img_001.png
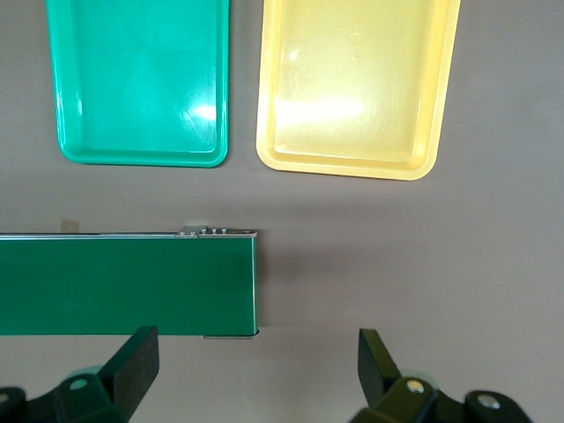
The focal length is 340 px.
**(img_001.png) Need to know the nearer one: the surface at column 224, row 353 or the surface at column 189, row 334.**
The closer one is the surface at column 189, row 334.

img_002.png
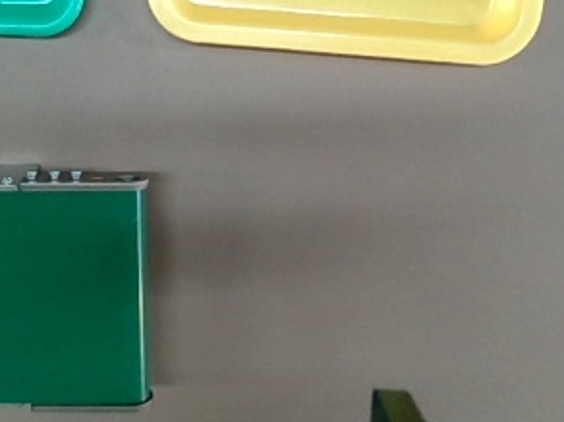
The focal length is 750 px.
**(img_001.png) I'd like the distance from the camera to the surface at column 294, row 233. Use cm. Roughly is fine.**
Approximately 55 cm.

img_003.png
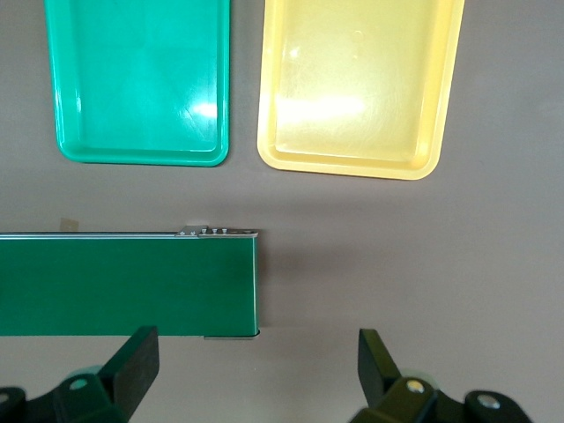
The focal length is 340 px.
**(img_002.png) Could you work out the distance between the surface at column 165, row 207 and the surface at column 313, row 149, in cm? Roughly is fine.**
Roughly 12 cm in a straight line.

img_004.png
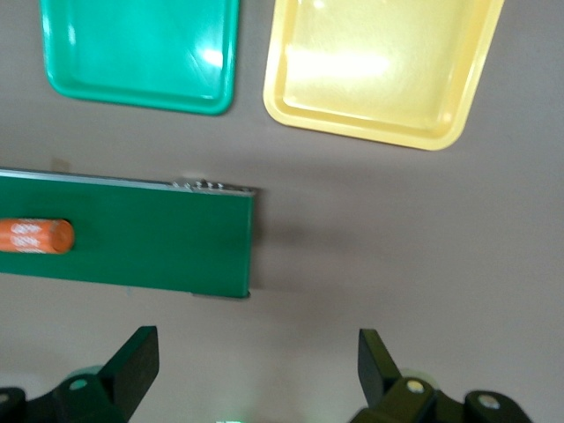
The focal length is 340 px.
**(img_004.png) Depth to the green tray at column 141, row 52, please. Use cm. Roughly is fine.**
About 46 cm from the camera.

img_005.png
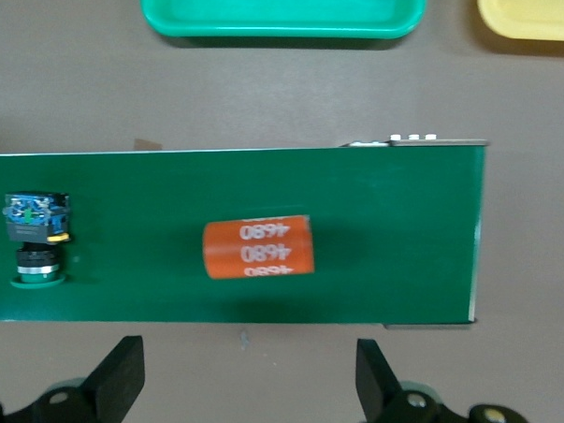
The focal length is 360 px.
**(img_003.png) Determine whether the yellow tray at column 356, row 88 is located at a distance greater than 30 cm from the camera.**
yes

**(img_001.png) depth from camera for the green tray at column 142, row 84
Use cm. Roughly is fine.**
That's 51 cm.

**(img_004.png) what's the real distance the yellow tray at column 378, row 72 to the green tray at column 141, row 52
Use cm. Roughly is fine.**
Close to 32 cm.

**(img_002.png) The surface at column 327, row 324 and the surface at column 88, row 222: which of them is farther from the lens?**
The surface at column 327, row 324, by depth.

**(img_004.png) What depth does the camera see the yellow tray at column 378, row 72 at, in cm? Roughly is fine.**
I'd say 45 cm.

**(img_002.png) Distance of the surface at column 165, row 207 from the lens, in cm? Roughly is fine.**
55 cm.

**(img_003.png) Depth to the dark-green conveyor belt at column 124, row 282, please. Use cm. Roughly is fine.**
Close to 49 cm.

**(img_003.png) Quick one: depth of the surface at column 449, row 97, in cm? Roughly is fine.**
The surface at column 449, row 97 sits about 50 cm away.

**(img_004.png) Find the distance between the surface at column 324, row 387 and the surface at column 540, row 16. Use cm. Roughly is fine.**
About 64 cm apart.

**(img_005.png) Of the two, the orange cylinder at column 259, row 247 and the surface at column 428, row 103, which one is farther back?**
The surface at column 428, row 103 is further.

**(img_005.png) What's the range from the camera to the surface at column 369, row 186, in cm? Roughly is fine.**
Maybe 30 cm.

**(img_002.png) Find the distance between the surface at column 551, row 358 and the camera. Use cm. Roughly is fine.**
61 cm or so.

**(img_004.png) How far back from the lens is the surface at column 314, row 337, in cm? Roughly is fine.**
Estimated at 58 cm.

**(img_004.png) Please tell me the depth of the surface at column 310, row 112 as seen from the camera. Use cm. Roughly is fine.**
The surface at column 310, row 112 sits about 47 cm away.

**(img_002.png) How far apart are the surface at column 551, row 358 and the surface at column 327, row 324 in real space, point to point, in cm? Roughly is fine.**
I'd say 17 cm.

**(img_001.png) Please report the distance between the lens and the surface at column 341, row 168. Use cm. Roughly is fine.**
The surface at column 341, row 168 sits about 51 cm away.

